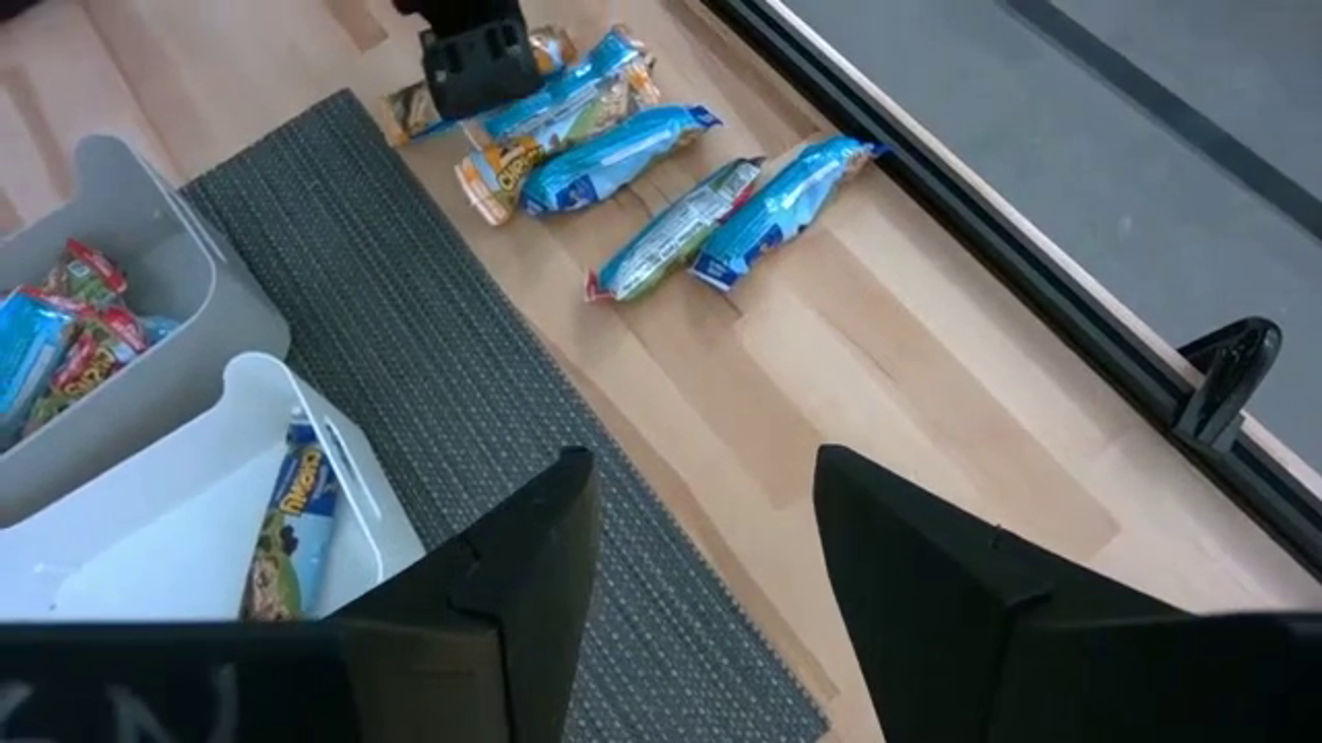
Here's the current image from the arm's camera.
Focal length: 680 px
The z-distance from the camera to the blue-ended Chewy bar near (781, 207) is 378 mm.
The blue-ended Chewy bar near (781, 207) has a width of 32 mm.
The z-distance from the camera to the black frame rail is 326 mm.
